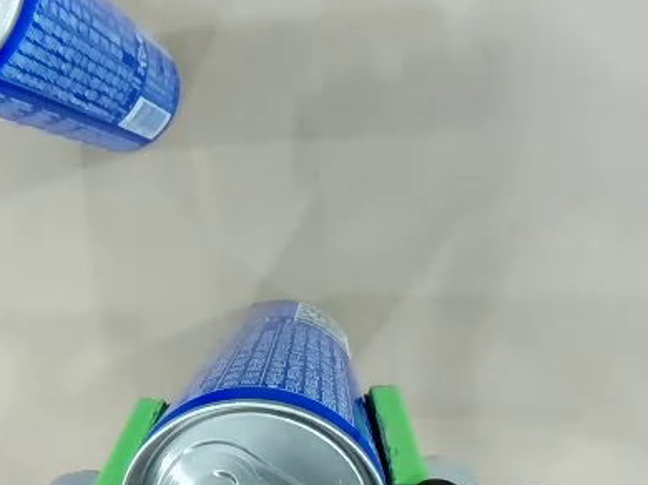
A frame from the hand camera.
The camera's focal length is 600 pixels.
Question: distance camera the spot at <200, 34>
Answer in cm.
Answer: 25.1 cm

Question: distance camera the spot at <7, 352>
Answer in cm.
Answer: 26.1 cm

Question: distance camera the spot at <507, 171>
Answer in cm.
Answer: 24.6 cm

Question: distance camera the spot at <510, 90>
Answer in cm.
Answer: 24.4 cm

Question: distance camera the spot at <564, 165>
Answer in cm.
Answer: 24.4 cm

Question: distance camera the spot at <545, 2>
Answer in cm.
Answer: 24.2 cm

